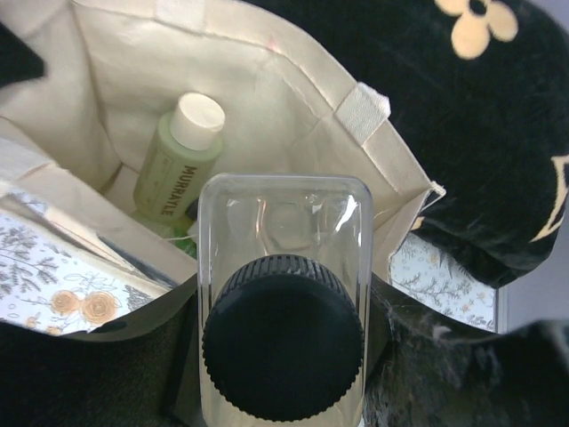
How far away from the viewer does the spot at (286,36) sit? A rough figure will do. 27 cm.
depth of the spot at (308,92)
A rough figure will do. 29 cm.
Quick one: the spot at (336,231) or the spot at (430,103), which is farther out from the camera? The spot at (430,103).
The spot at (542,129) — depth? A rough figure will do. 39 cm.
What's the distance from my viewpoint to the spot at (217,148)? A rough figure will do. 36 cm.
Tell me the distance from the viewpoint to the spot at (162,261). A rough figure will do. 23 cm.
